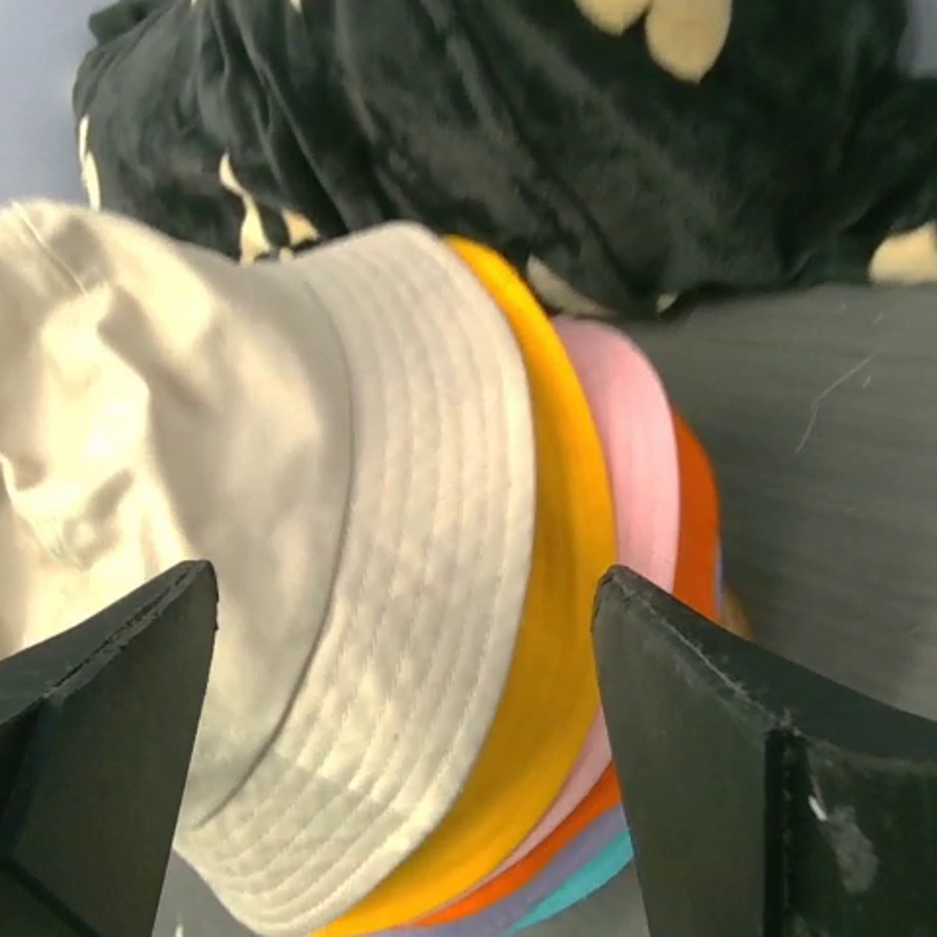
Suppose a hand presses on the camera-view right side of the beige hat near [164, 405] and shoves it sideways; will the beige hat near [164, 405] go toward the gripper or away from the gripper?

Away from the gripper.

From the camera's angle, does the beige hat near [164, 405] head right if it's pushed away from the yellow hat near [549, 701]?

No.

